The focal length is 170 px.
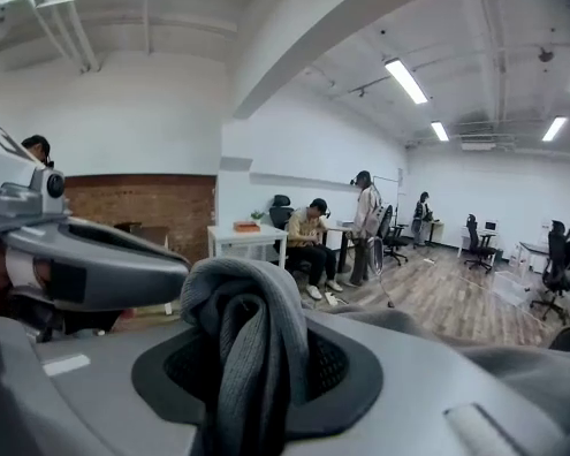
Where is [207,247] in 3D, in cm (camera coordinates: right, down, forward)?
(-116.4, 30.0, 248.2)

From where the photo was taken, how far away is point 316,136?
3073 mm

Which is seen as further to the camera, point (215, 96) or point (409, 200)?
point (409, 200)

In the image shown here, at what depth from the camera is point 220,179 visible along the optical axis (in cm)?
219.7

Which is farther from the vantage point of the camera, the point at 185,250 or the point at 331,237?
the point at 331,237

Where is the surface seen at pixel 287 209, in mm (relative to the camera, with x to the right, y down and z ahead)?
(41, -310, 2867)

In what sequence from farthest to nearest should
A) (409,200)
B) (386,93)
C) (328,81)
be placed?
1. (409,200)
2. (386,93)
3. (328,81)

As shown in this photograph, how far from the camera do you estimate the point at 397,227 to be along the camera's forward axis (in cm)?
371.5

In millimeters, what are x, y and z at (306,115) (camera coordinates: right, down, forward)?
(454, -2030, 2873)

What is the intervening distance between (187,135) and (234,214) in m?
1.275

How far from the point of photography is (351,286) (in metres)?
2.539

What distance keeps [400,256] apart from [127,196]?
5140 mm

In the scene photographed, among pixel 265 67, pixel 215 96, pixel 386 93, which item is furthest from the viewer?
pixel 386 93

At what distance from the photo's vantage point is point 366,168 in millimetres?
4137

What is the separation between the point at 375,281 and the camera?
8.862ft

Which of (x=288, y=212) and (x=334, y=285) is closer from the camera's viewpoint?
(x=334, y=285)

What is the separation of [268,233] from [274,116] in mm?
1902

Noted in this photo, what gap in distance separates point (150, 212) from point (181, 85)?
1796 mm

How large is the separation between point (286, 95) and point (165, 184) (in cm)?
245.1

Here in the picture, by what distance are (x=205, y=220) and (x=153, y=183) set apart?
897 millimetres

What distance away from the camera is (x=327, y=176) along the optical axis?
3.427 metres

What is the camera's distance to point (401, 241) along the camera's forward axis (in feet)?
11.472

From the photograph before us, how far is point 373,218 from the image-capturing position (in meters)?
2.222
